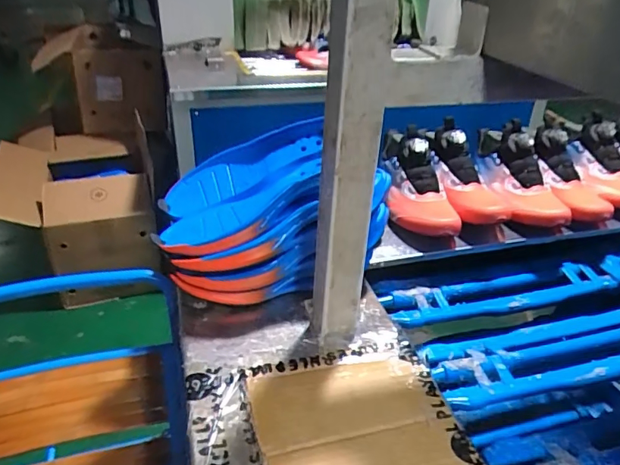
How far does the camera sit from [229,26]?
1976 mm

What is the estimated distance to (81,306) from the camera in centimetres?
168.4

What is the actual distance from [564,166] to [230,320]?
60.1 centimetres

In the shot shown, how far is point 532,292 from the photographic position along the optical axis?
70.0 cm

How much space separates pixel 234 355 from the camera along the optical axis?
508 mm

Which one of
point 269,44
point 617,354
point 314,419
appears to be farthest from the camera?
point 269,44

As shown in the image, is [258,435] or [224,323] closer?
[258,435]

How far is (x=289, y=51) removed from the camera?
2.09m

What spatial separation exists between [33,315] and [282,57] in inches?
55.09

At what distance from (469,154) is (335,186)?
431 millimetres

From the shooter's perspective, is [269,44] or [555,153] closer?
[555,153]

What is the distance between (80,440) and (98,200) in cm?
110.6

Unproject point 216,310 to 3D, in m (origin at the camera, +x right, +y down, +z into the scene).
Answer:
(-0.113, 0.094, 0.579)

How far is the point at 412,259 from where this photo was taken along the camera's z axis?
27.09 inches

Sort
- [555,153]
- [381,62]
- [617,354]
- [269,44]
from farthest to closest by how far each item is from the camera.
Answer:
[269,44] → [555,153] → [617,354] → [381,62]

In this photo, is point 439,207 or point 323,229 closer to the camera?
point 323,229

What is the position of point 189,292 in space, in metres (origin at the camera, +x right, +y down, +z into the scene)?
(-0.141, 0.071, 0.564)

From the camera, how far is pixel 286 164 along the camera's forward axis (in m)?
0.63

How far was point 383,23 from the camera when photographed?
1.183ft

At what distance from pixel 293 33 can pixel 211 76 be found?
0.74 metres

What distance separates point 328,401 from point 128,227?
1.34 meters

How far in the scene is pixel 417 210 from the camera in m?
0.72

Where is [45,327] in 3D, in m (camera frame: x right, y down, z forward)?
(-0.866, 0.311, 1.574)
